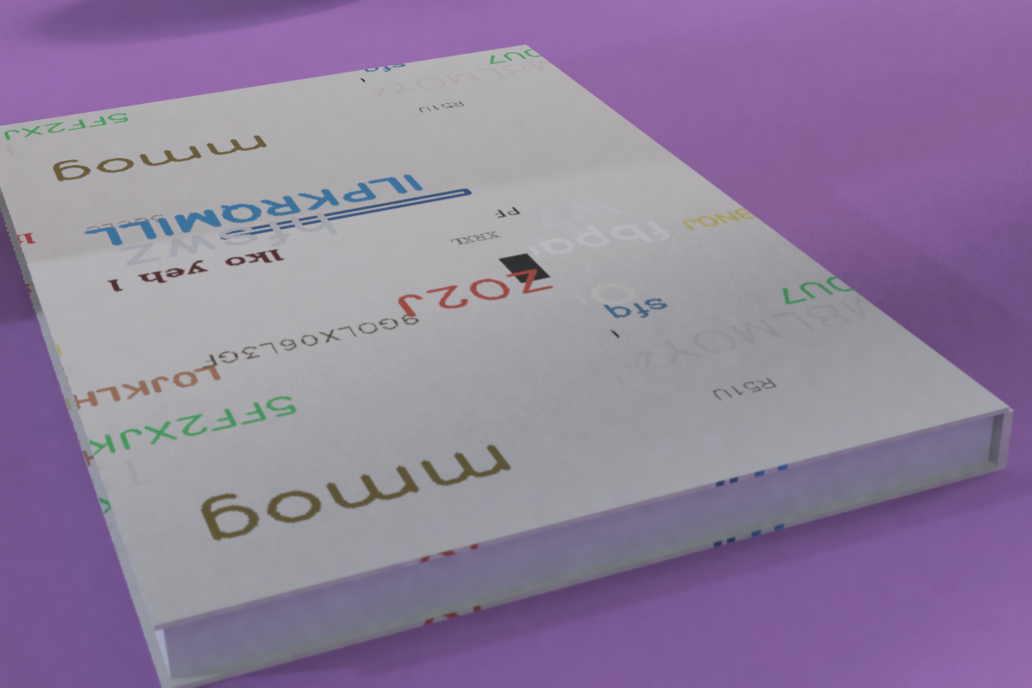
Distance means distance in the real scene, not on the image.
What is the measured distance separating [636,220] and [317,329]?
0.08 m

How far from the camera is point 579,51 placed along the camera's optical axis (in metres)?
0.51

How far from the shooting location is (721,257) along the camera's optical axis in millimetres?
348

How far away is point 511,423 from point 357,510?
0.04 m

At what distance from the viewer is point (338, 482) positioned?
0.28 m

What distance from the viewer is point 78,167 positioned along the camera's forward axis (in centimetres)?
40.0

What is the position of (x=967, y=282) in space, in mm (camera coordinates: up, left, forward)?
(13, -98, 364)

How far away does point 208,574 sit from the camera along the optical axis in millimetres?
254

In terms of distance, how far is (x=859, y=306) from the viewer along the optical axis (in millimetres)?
327

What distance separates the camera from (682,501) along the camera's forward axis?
275mm

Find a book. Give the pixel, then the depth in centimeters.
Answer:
(440,354), 31.4 centimeters

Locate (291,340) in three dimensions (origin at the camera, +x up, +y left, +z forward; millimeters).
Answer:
(1, 43, 320)

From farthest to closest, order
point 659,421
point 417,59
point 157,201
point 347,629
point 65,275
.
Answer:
point 417,59 → point 157,201 → point 65,275 → point 659,421 → point 347,629

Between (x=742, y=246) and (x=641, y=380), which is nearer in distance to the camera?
(x=641, y=380)

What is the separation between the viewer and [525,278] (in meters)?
0.34

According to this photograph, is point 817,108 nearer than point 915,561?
No

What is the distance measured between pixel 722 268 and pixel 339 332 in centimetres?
8.0

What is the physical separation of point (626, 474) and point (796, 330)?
2.37 inches
